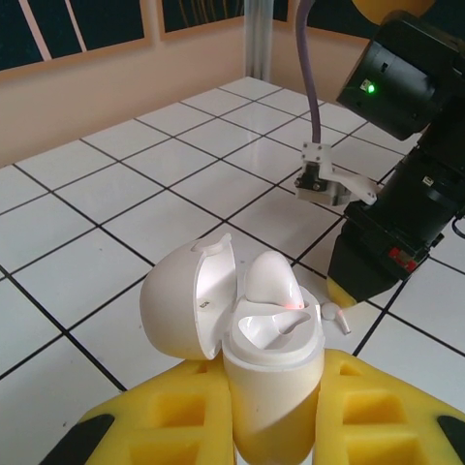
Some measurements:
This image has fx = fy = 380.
If this photo were flipped horizontally, which side of the lid at (188, 297) would the earbud at (271, 283) appear on, right or left? Answer: left
If a claw at its widest opening fit the earbud at (271, 283) with no room to spare, could it pick up the lid at (188, 297)? Answer: no
Lit by the same flash from equal distance, which of the earbud at (271, 283) or the lid at (188, 297) would block less of the light? Answer: the earbud
A robot computes the horizontal offset from the earbud at (271, 283) to the lid at (188, 297) in image pixels, with x increasing rightward. Is that offset negative or positive? Answer: negative
